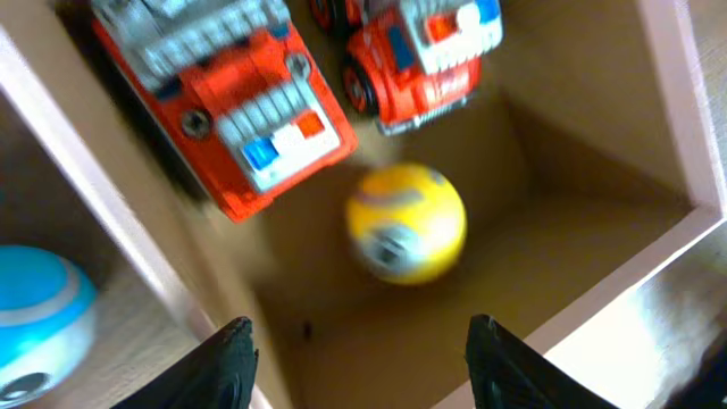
(1) How far away does the blue ball @ x=47, y=289 sit from the point where this was shot?
(A) 9.2cm
(B) 13.7cm
Solution: B
(2) The blue ball @ x=47, y=289, left of the hand or right of it?
(A) right
(B) left
Solution: B
(3) Side offset from my fingertips to the yellow ball @ x=404, y=208?
Solution: Right 1.9cm
